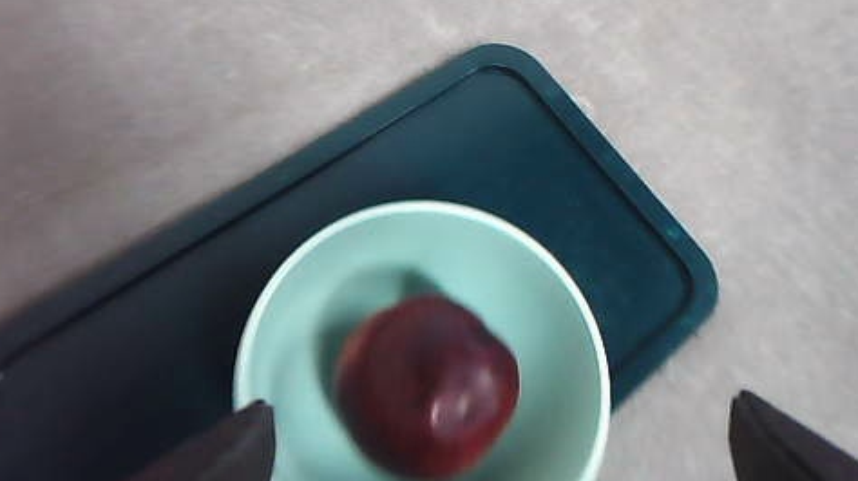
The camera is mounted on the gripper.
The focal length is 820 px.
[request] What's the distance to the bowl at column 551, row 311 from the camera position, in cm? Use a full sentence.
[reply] The camera sees the bowl at column 551, row 311 at a depth of 30.1 centimeters.
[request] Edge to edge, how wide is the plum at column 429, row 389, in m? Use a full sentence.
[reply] A grasp on the plum at column 429, row 389 requires a jaw opening of about 0.060 meters.
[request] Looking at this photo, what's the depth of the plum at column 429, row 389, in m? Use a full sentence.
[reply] From the viewpoint of this photo, the plum at column 429, row 389 is 0.261 meters away.
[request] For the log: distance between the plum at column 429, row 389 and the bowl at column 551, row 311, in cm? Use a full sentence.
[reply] The Euclidean distance from the plum at column 429, row 389 to the bowl at column 551, row 311 measures 6.1 centimeters.
